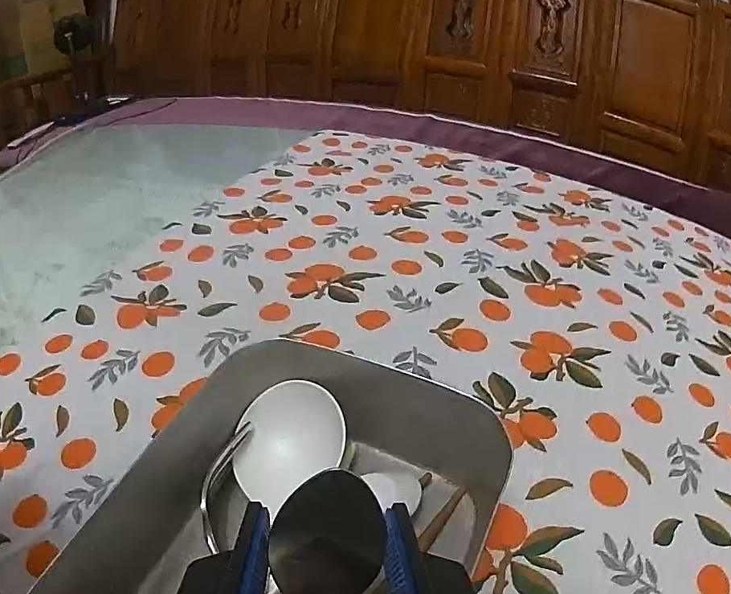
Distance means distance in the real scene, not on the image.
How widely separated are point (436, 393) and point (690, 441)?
173 mm

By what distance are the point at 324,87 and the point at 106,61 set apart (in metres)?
0.99

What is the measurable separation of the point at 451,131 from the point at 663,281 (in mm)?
765

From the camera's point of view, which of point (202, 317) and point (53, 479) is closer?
point (53, 479)

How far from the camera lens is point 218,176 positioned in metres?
0.53

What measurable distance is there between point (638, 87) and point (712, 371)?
957 mm

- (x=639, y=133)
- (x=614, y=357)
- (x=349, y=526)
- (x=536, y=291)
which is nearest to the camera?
(x=349, y=526)

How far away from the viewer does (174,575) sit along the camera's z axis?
0.556 feet

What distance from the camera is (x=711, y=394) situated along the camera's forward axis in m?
0.27

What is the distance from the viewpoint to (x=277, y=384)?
22.1cm

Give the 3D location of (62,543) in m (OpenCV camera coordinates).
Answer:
(-0.140, 0.108, 0.175)

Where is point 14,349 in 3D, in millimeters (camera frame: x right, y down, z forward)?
(-249, 26, 289)

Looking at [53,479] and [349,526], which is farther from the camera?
[53,479]

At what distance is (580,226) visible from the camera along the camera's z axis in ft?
1.44

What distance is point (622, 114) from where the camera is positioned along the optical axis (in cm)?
99.6

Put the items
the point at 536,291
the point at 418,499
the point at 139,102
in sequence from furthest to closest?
the point at 139,102 > the point at 536,291 > the point at 418,499

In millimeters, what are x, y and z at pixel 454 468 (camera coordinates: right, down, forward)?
(40, 73, 204)

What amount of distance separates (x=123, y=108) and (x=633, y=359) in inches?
66.36

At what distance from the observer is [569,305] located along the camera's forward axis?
33.4cm

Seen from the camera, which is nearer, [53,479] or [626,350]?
[53,479]

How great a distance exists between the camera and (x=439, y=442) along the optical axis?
20.2 centimetres

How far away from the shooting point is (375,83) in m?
1.24

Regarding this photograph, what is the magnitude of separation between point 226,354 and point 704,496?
0.930ft
